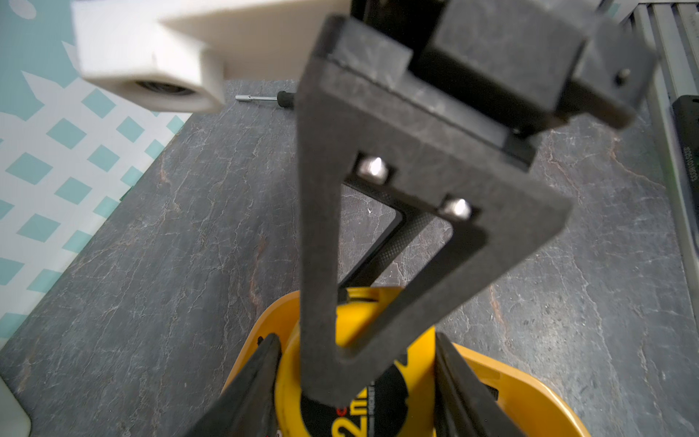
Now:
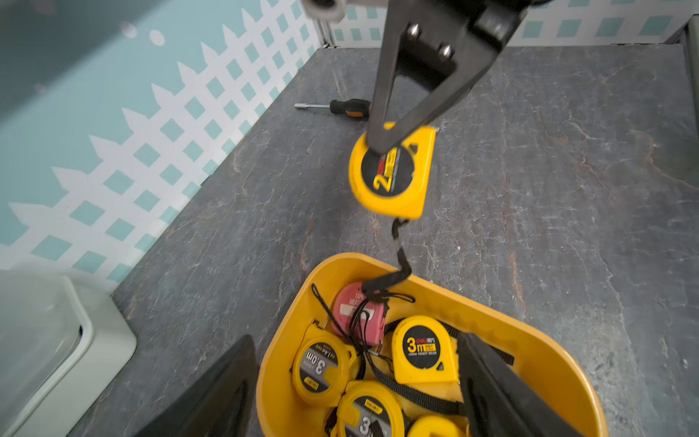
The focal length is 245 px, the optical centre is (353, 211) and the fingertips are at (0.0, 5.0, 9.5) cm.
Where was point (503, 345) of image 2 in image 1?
[487, 379]
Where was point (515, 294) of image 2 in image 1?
[493, 313]
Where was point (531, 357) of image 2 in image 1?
[516, 394]
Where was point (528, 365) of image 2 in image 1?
[513, 401]
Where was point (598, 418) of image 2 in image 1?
out of view
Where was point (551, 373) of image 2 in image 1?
[537, 410]
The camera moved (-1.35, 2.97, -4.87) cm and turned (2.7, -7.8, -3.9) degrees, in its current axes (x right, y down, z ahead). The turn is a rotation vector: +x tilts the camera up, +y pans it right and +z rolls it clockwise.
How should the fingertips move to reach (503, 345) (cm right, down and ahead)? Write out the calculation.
In image 1: (487, 379)
Lens distortion: small
With the camera's turn undone = (487, 379) rotated by (-2.7, 7.8, 3.9) degrees = (526, 424)
Parallax in y = 424 - 345 = 79 px
Pixels from centre = 424 - 211 = 213 px
Depth = (focal length × move down - pixels from centre × move ahead) / parallax = (245 × 2.97 - 213 × (-4.87)) / 79 = (727.65 - (-1037.31)) / 79 = 1764.96 / 79 = 22.3 cm
Right of the camera ≈ 13.7 cm
Down from the camera ≈ 11.4 cm
From the fingertips = (right, down, depth) - fingertips = (13.7, 11.4, 22.3) - (0.0, 5.0, 9.5) = (13.7, 6.4, 12.8) cm
If I closed now, would that point be between the fingertips? no
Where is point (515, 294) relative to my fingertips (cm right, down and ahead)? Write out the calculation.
In image 1: (493, 313)
Lens distortion: small
With the camera's turn undone = (493, 313) rotated by (-2.7, 7.8, 3.9) degrees = (536, 349)
Parallax in y = 349 - 294 = 55 px
Pixels from centre = 349 - 211 = 138 px
Depth = (focal length × move down - pixels from centre × move ahead) / parallax = (245 × 2.97 - 138 × (-4.87)) / 55 = (727.65 - (-672.06)) / 55 = 1399.71 / 55 = 25.4 cm
Right of the camera ≈ 16.8 cm
Down from the camera ≈ 8.1 cm
From the fingertips = (right, down, depth) - fingertips = (16.8, 8.1, 25.4) - (0.0, 5.0, 9.5) = (16.8, 3.1, 15.9) cm
If I closed now, would that point be between the fingertips? no
